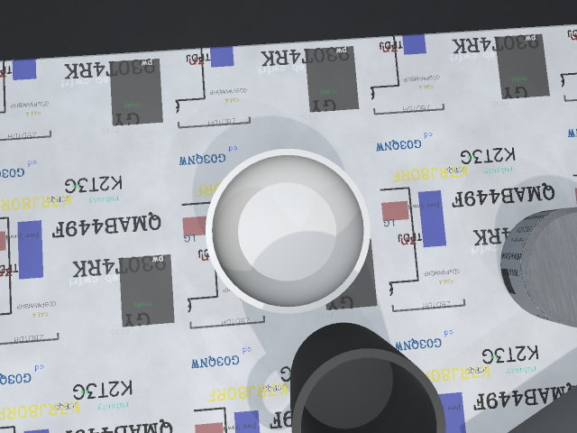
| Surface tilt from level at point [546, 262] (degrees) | 0 |
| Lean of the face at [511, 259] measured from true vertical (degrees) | 0 |
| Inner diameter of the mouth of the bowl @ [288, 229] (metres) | 0.105 |
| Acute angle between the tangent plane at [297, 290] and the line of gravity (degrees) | 42 |
